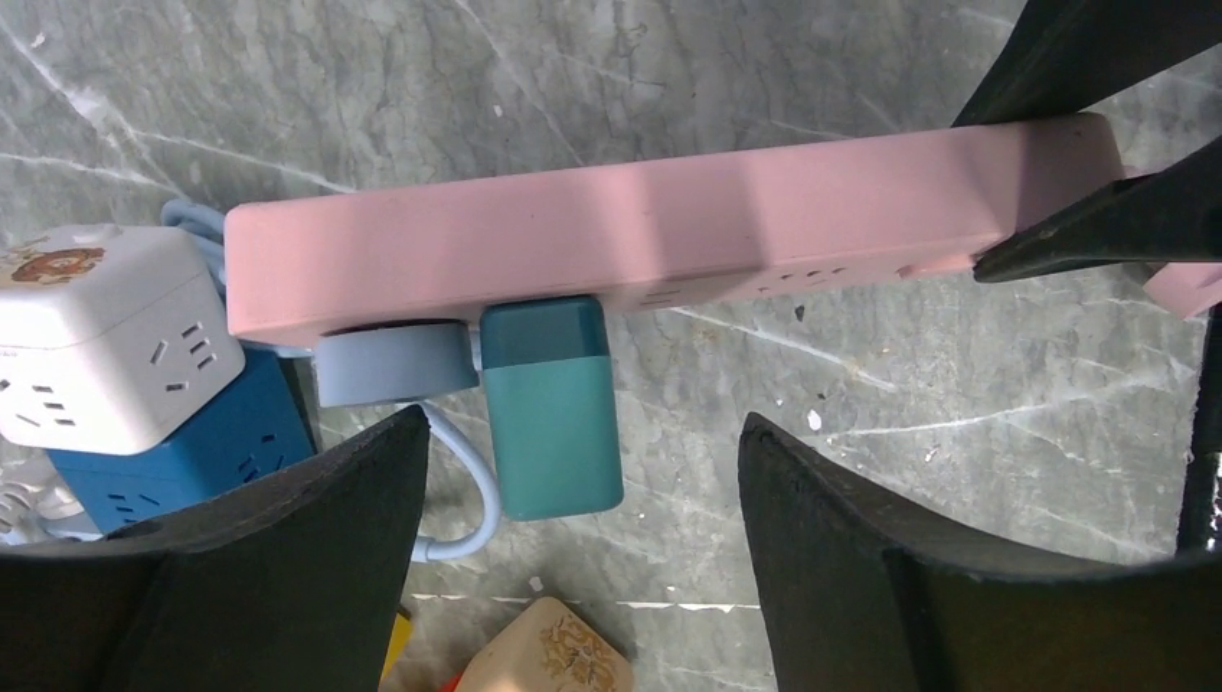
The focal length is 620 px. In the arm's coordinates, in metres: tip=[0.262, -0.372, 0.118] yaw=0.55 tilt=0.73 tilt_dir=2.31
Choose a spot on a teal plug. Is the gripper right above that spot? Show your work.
Teal plug: at (549, 388)
Spot straight below the gripper: (584, 422)
Offset right in the image: about -0.002 m
Offset up in the image: about 0.013 m
Image right, in the arm's axes = (cos(yaw), sin(yaw)) = (cos(0.55), sin(0.55)) = (0.853, 0.523)
Image up, in the arm's axes = (-sin(yaw), cos(yaw)) = (-0.523, 0.853)
Move = offset right * image right + offset up * image up = -0.002 * (0.853, 0.523) + 0.013 * (-0.523, 0.853) = (-0.009, 0.010) m
New position = tip + move = (0.262, -0.372) + (-0.009, 0.010) = (0.253, -0.362) m
Distance to move = sqrt((-0.009)^2 + 0.010^2) = 0.013 m
Lined up (within 0.02 m)? 0.013 < 0.02, so yes
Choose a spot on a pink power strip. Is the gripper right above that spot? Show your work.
Pink power strip: at (787, 219)
Spot straight below the gripper: (584, 422)
Offset right in the image: about 0.045 m
Offset up in the image: about 0.048 m
Image right, in the arm's axes = (cos(yaw), sin(yaw)) = (cos(0.55), sin(0.55)) = (0.853, 0.523)
Image up, in the arm's axes = (-sin(yaw), cos(yaw)) = (-0.523, 0.853)
Move = offset right * image right + offset up * image up = 0.045 * (0.853, 0.523) + 0.048 * (-0.523, 0.853) = (0.013, 0.064) m
New position = tip + move = (0.262, -0.372) + (0.013, 0.064) = (0.275, -0.308) m
Distance to move = sqrt(0.013^2 + 0.064^2) = 0.065 m
Lined up (within 0.02 m)? 0.065 >= 0.02, so no
